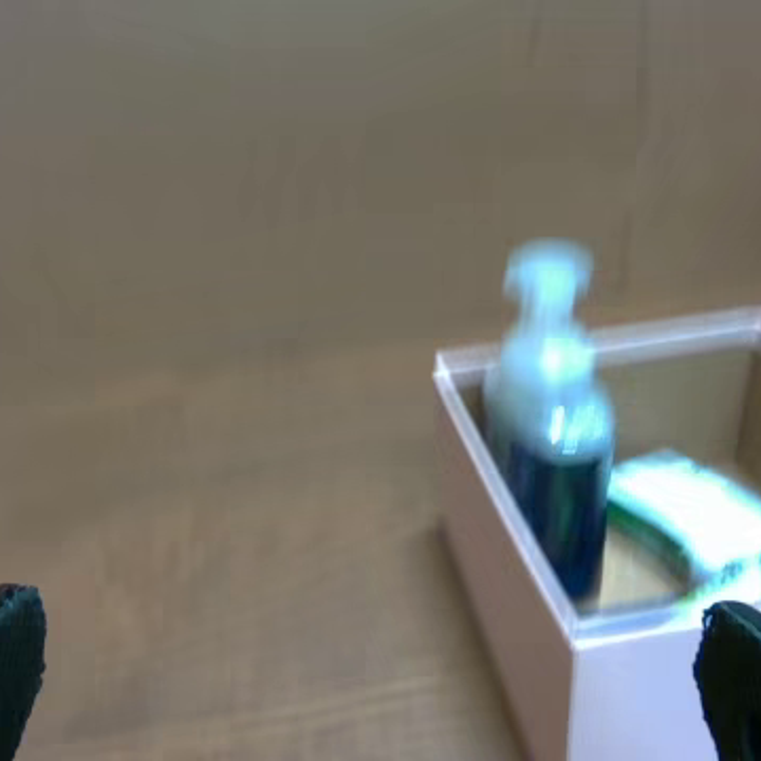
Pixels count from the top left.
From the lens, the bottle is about 298 millimeters away.
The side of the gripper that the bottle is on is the right.
